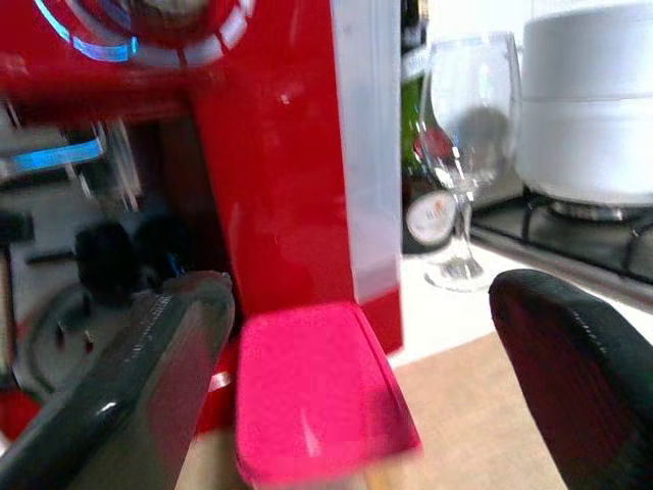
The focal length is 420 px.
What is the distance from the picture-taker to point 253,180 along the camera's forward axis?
200mm

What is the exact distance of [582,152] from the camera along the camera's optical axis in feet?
1.266

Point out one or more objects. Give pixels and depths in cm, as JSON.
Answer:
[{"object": "pink lid", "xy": [317, 388], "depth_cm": 17.0}]

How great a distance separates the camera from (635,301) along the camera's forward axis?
321 millimetres

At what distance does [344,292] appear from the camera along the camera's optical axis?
0.806ft

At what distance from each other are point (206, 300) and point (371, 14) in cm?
18.3

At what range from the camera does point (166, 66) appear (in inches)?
6.45

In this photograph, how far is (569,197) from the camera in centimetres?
41.2

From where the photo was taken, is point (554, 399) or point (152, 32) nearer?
point (554, 399)

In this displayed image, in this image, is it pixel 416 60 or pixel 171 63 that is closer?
pixel 171 63

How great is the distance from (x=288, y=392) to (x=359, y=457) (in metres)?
0.043

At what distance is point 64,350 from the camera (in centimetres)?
26.2

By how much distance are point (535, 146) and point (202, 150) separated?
0.365 meters

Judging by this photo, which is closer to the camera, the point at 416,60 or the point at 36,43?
the point at 36,43

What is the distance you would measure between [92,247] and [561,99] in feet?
1.485

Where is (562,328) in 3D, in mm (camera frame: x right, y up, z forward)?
(40, -14, 71)

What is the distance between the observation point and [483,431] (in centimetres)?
22.0

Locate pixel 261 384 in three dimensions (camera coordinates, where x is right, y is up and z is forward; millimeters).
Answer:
(-30, -58, 176)
